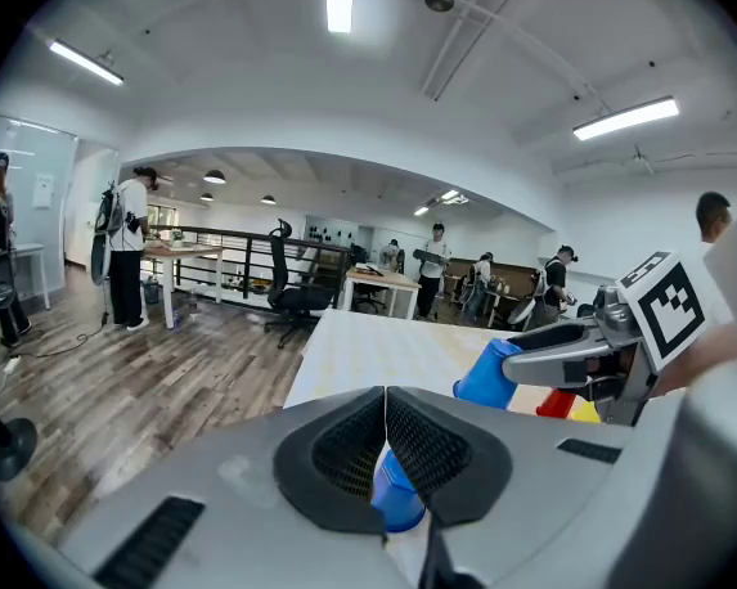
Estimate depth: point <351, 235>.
approximately 486.1 cm
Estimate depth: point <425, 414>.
approximately 7.5 cm
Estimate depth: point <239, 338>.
approximately 167.1 cm
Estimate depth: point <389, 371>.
approximately 40.9 cm
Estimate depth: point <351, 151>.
approximately 208.1 cm
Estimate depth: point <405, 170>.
approximately 218.5 cm
